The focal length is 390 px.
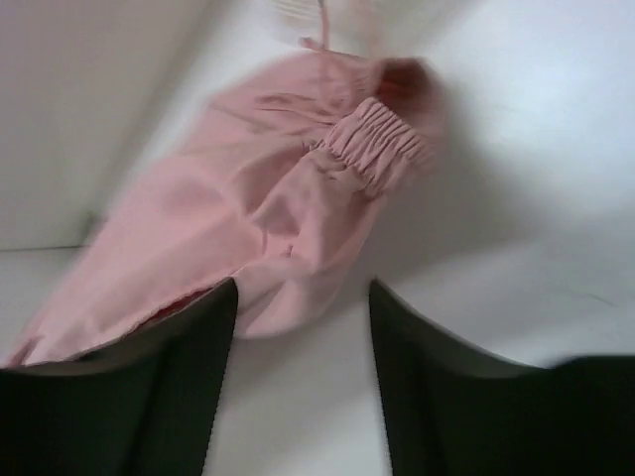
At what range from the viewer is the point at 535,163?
1.048 ft

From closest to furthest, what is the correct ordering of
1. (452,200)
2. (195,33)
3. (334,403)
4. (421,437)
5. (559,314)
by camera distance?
1. (421,437)
2. (559,314)
3. (452,200)
4. (334,403)
5. (195,33)

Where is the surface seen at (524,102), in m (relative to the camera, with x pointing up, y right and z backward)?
(0.118, 0.173, -0.322)

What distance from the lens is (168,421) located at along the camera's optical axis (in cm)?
8.2

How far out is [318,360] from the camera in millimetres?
487

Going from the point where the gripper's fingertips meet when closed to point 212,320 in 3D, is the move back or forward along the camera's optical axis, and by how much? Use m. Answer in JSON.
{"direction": "back", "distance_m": 0.034}

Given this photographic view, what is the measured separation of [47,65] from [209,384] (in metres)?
0.62

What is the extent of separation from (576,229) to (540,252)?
0.105 feet

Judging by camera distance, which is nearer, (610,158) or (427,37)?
(610,158)

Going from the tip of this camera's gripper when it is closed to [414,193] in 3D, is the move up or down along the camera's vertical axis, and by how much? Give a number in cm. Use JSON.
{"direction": "up", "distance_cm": 6.7}

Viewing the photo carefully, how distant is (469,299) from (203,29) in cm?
54.5

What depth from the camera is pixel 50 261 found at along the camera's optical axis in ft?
3.12

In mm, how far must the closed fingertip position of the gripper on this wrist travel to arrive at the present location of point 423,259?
265

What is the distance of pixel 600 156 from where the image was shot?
291mm

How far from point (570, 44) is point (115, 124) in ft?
2.23

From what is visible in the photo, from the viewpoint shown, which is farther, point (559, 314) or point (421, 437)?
point (559, 314)

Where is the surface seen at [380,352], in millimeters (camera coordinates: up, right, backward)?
(-34, 20, -123)

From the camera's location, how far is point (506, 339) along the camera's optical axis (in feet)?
1.13

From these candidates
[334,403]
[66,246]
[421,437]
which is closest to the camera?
[421,437]

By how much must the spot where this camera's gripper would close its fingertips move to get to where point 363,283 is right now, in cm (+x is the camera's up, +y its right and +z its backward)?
(-2.7, 5.8, -28.8)

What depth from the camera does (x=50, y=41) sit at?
20.17 inches

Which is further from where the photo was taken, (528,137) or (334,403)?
(334,403)

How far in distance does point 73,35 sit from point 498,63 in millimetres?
533

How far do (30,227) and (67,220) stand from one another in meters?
0.07

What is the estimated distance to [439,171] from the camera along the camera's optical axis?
373 millimetres

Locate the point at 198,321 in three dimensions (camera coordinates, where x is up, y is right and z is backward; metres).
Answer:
(-0.021, -0.032, -0.103)

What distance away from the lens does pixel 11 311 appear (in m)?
0.85
